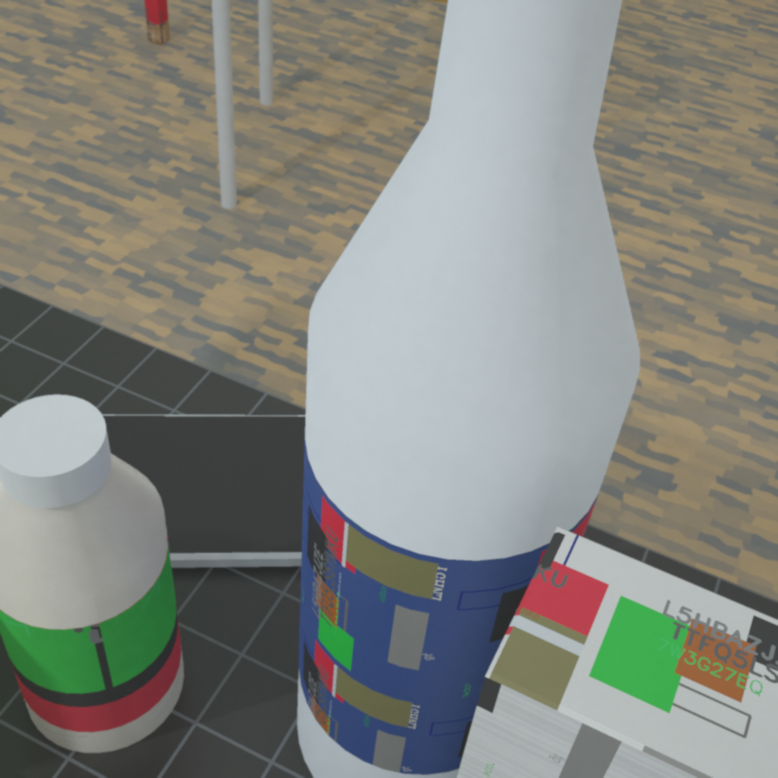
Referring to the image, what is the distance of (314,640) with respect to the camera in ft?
0.96

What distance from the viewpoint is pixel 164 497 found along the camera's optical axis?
1.368ft

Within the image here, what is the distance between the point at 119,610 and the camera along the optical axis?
29.7 centimetres

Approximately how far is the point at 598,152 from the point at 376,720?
6.432 feet

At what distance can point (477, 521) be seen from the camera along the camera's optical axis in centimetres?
22.2

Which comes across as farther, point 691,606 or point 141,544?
point 141,544

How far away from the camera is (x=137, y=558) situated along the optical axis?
294 mm

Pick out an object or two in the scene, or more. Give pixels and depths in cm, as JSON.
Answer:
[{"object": "bottle", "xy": [84, 580], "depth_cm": 28.4}]

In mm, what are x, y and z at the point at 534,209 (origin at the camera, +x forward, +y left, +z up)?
(189, -27, 33)

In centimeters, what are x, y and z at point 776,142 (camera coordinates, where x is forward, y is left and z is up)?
(219.7, -83.4, 52.9)

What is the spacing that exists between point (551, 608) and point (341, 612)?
8.9 cm

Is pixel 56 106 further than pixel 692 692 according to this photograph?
Yes

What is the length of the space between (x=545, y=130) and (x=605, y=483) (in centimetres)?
133.3

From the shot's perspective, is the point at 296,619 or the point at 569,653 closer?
the point at 569,653

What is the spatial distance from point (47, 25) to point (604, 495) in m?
1.70

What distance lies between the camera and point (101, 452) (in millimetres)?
275

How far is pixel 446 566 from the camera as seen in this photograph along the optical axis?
0.768ft

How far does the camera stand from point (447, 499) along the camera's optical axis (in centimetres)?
21.8
